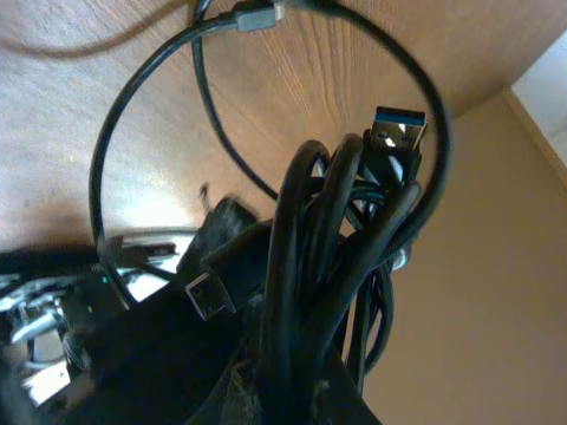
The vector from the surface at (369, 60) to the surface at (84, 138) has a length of twenty-five centimetres.
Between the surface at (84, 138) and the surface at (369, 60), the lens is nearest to the surface at (84, 138).
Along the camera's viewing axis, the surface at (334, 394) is six centimetres out.
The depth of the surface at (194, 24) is twenty centimetres.
